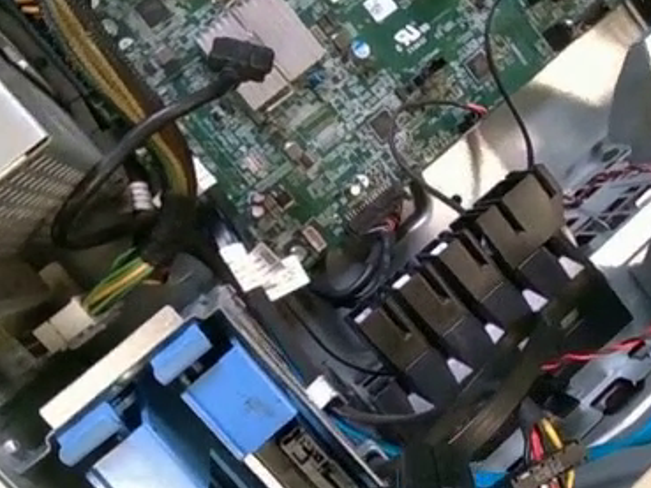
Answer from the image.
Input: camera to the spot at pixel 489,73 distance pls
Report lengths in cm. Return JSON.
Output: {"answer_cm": 35}
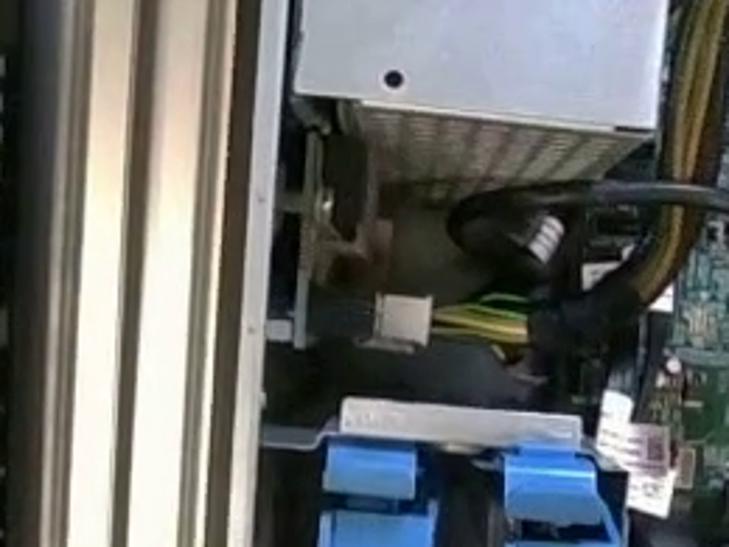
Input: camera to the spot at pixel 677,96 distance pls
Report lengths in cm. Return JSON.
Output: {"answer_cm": 26}
